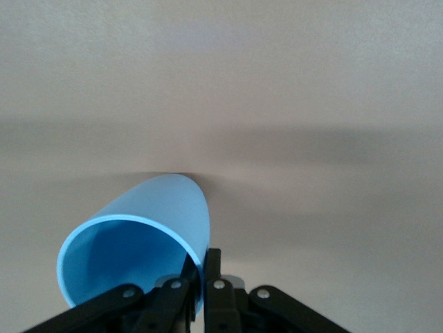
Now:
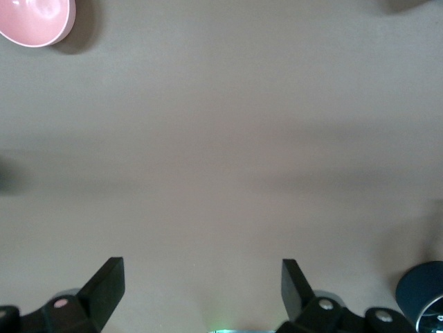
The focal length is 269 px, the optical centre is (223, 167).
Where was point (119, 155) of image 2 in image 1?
out of view
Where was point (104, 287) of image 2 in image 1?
on the gripper
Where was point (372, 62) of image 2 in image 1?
out of view
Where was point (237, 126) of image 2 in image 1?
[221, 63]
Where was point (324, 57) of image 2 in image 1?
out of view
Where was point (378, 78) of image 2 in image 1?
out of view
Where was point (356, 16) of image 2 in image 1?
out of view
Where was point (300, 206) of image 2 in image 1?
[345, 253]
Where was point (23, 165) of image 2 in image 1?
out of view
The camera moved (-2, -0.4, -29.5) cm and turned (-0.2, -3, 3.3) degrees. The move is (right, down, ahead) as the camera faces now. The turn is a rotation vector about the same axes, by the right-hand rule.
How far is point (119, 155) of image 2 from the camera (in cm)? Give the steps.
Match in image 1: out of view, so can't triangulate
Depth ≈ 52.6 cm
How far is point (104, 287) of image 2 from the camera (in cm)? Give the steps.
Match in image 1: it moves with the camera, so can't triangulate
Depth ≈ 12.5 cm
